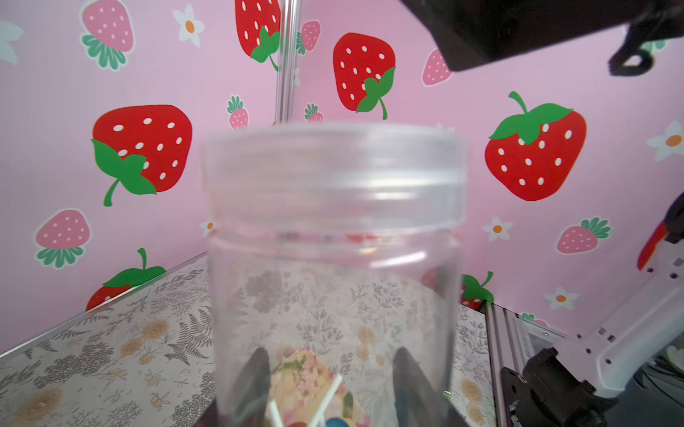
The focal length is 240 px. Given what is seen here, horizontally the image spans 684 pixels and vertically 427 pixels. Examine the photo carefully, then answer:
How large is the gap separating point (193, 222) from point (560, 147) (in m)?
0.841

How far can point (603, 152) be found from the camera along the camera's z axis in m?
0.458

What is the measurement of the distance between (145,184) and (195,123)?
0.164m

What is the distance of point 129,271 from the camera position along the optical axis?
0.513 meters

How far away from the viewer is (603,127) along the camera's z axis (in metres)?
0.449

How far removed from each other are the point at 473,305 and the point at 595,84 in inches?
20.32

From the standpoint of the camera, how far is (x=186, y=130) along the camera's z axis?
0.533 m

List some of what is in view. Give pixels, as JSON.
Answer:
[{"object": "jar", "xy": [332, 221]}]

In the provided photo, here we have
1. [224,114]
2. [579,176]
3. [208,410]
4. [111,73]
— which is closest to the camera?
[208,410]

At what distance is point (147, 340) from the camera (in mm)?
419

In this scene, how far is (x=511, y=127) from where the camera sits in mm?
512

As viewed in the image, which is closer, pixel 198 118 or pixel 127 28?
pixel 127 28

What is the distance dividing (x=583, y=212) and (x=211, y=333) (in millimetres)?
784

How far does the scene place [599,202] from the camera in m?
0.482

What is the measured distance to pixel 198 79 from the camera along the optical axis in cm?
52.4

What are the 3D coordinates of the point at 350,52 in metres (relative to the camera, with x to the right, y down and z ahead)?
(0.044, -0.416, 0.625)

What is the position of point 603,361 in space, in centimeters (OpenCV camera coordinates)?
(33.7, 16.3, 29.6)
